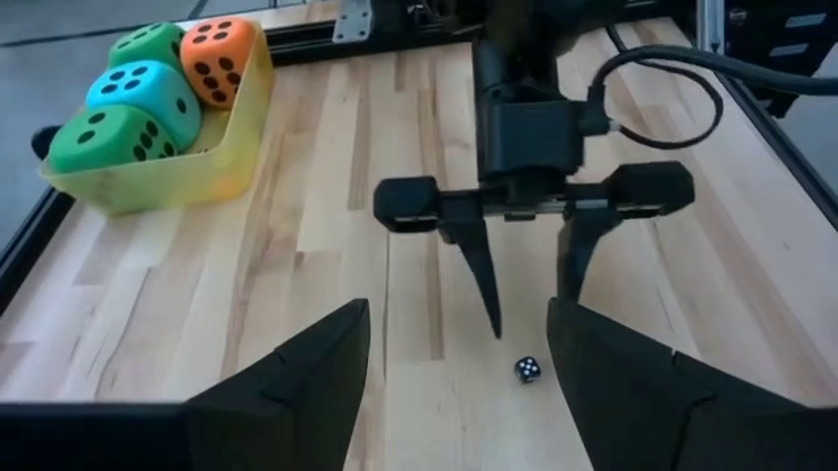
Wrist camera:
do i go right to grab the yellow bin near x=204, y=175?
No

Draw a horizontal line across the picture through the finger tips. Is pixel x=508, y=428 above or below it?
Below

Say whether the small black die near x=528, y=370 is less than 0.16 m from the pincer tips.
No

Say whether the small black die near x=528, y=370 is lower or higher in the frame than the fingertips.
Lower

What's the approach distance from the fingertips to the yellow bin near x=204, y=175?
Around 30.7 cm

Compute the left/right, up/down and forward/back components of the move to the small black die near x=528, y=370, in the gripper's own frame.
6.2 cm to the right; 12.9 cm down; 14.7 cm forward

